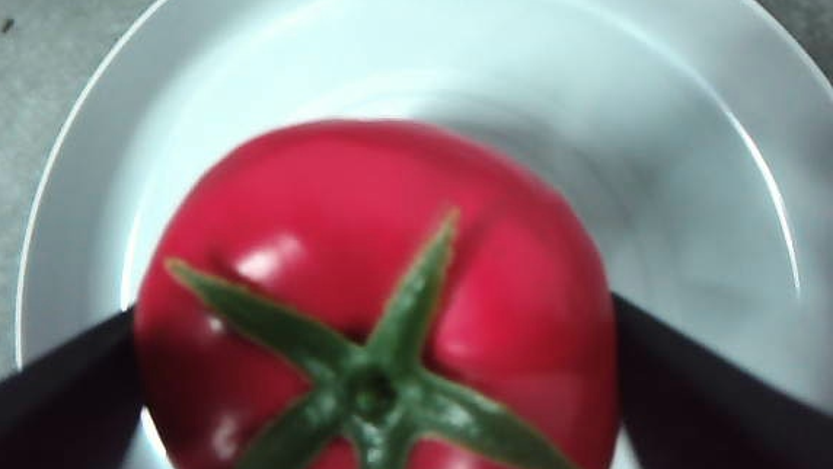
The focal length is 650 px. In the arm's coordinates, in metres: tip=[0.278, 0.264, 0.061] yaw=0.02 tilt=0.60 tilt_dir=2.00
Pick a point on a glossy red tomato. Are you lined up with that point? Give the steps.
Glossy red tomato: pixel (382, 262)
Where the gripper would land if lowered vertically: (383, 314)
Offset right in the picture ≈ 0.007 m
Offset up in the picture ≈ 0.009 m
Picture right, in the arm's axes = (cos(yaw), sin(yaw)) = (cos(0.02), sin(0.02)) = (1.000, 0.020)
Picture up, in the arm's axes = (-sin(yaw), cos(yaw)) = (-0.020, 1.000)
Move = offset right · picture right + offset up · picture up = 0.007 · (1.000, 0.020) + 0.009 · (-0.020, 1.000) = (0.007, 0.009) m
New position = tip + move = (0.278, 0.264) + (0.007, 0.009) = (0.285, 0.273) m
Distance to move = √(0.007² + 0.009²) = 0.011 m
Lined up (within 0.02 m)? 0.011 < 0.02, so yes
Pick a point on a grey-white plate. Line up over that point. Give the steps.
Grey-white plate: pixel (484, 0)
Where the gripper would land if lowered vertically: (383, 314)
Offset right in the picture ≈ 0.017 m
Offset up in the picture ≈ 0.072 m
Picture right, in the arm's axes = (cos(yaw), sin(yaw)) = (cos(0.02), sin(0.02)) = (1.000, 0.020)
Picture up, in the arm's axes = (-sin(yaw), cos(yaw)) = (-0.020, 1.000)
Move = offset right · picture right + offset up · picture up = 0.017 · (1.000, 0.020) + 0.072 · (-0.020, 1.000) = (0.016, 0.072) m
New position = tip + move = (0.278, 0.264) + (0.016, 0.072) = (0.294, 0.336) m
Distance to move = √(0.016² + 0.072²) = 0.074 m
Already lined up (within 0.02 m)? 0.074 ≥ 0.02, so no
